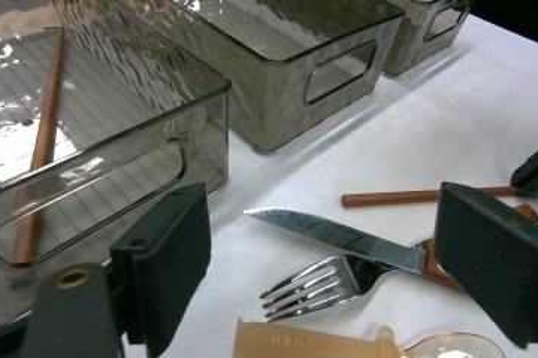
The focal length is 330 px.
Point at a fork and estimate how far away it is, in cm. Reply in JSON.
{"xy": [338, 279], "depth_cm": 16.8}
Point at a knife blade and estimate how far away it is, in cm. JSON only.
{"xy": [413, 258], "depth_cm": 18.5}
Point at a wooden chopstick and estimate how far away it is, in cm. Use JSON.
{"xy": [26, 245], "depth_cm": 16.4}
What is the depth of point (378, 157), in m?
0.26
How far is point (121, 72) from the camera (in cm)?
25.7
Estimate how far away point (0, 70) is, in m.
0.26
